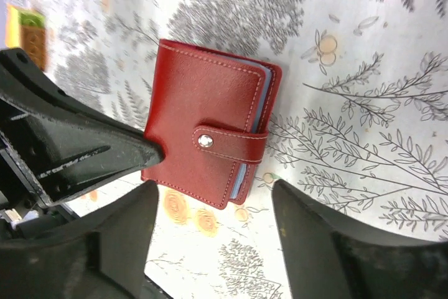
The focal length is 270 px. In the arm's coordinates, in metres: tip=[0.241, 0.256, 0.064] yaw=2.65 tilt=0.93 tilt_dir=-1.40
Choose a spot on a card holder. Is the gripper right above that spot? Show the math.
Card holder: at (214, 87)
Where the gripper would land: (268, 165)
Offset right in the picture ≈ -0.015 m
Offset up in the picture ≈ 0.055 m
Picture right, in the arm's axes = (cos(yaw), sin(yaw)) = (cos(2.65), sin(2.65)) = (-0.882, 0.472)
Picture up, in the arm's axes = (-sin(yaw), cos(yaw)) = (-0.472, -0.882)
Move = offset right * picture right + offset up * picture up = -0.015 * (-0.882, 0.472) + 0.055 * (-0.472, -0.882) = (-0.013, -0.056) m
Target = tip + move = (0.241, 0.256) + (-0.013, -0.056) = (0.228, 0.200) m
Length of the move = sqrt((-0.013)^2 + (-0.056)^2) = 0.057 m
Lined up (within 0.02 m)? 0.057 >= 0.02, so no
